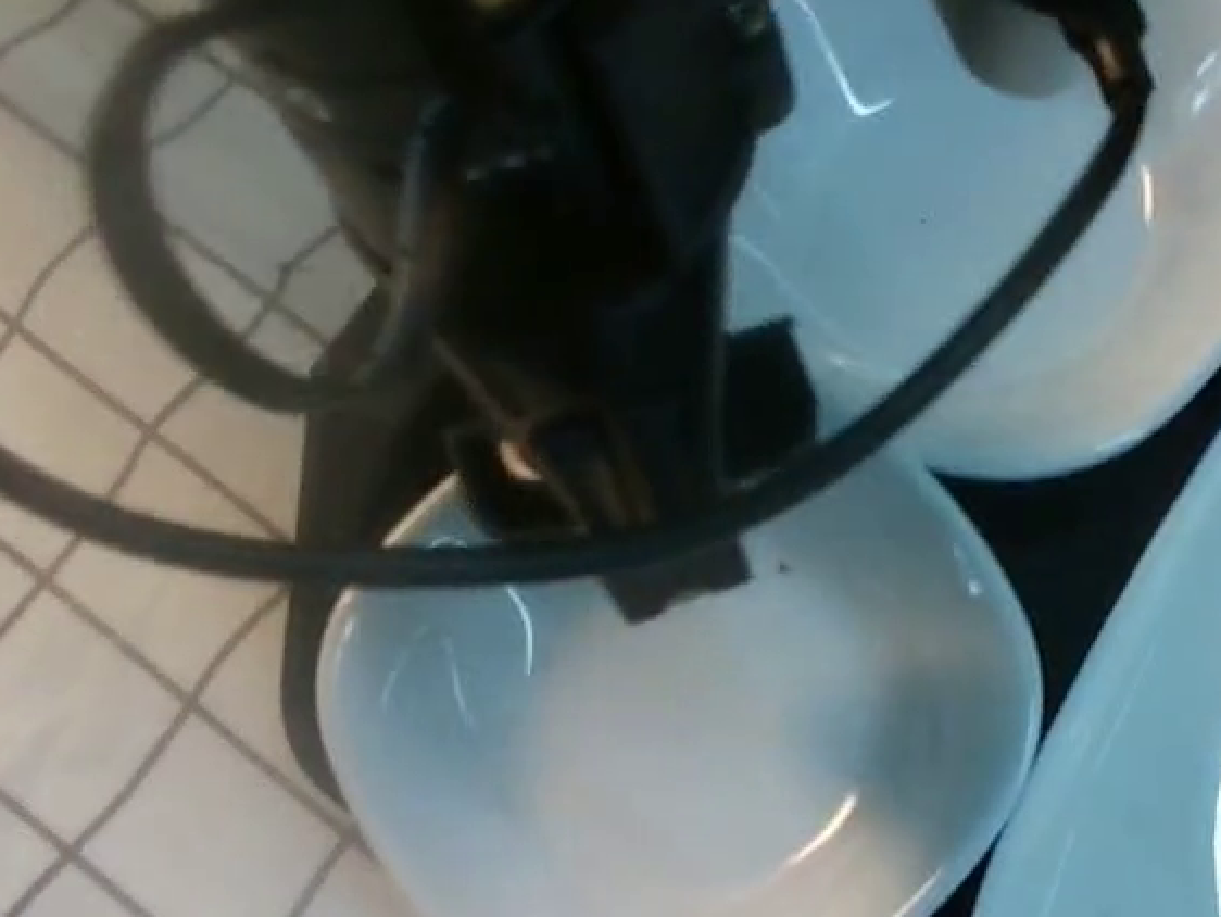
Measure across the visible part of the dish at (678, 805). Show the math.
Real span ≈ 12.8 cm
Opposite edges: (380, 860), (1042, 695)
Span in pixels = √((1042 - 380)² + (860 - 695)²) = 682 px
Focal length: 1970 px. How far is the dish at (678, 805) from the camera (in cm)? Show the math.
Distance = focal length · real span / span in pixels = 1970 · 12.8 / 682 = 37.0 cm
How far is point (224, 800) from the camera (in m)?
0.406
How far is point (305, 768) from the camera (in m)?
0.399
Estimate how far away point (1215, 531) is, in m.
0.384
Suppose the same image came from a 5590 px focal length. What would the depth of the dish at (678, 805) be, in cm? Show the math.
Distance = focal length · real span / span in pixels = 5590 · 12.8 / 682 = 104.9 cm
